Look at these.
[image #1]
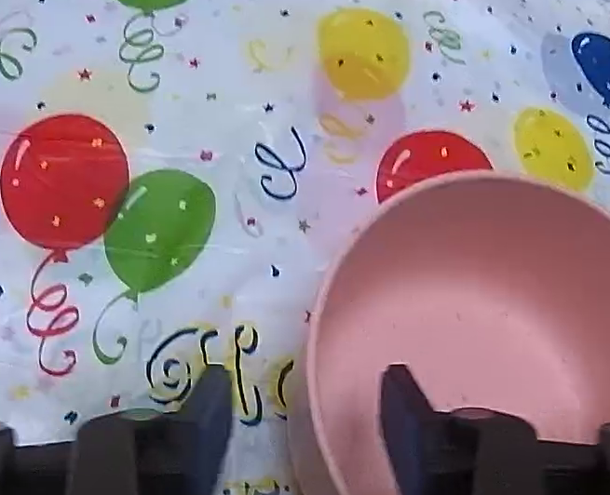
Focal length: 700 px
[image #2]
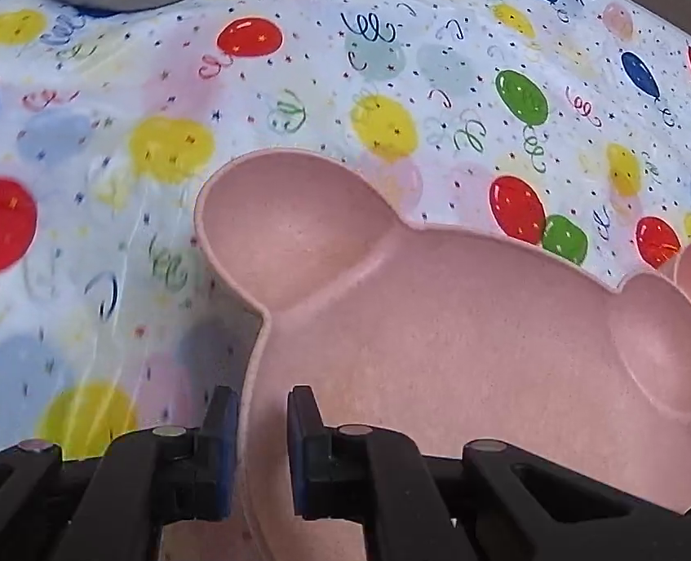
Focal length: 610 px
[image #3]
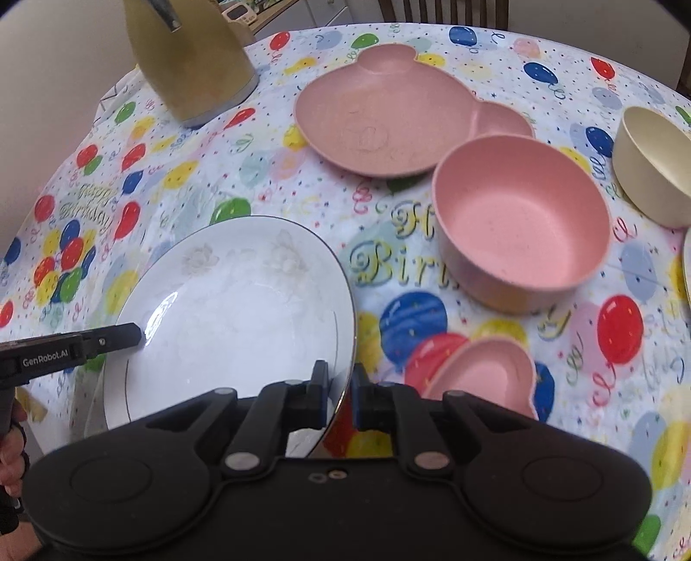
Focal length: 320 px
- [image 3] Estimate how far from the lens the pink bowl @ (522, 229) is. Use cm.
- 20.1 cm
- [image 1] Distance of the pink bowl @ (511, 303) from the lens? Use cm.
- 20.2 cm
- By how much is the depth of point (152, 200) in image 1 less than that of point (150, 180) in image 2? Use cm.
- 5.0 cm
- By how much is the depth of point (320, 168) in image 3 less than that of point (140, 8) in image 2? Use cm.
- 6.3 cm
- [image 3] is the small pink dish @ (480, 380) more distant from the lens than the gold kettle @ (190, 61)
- nope
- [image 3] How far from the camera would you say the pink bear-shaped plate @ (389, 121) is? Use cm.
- 27.9 cm
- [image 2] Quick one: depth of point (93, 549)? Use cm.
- 6.4 cm
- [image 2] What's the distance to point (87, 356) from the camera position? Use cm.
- 22.9 cm
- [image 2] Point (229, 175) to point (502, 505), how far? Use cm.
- 13.6 cm
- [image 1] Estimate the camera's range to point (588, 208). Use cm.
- 18.1 cm
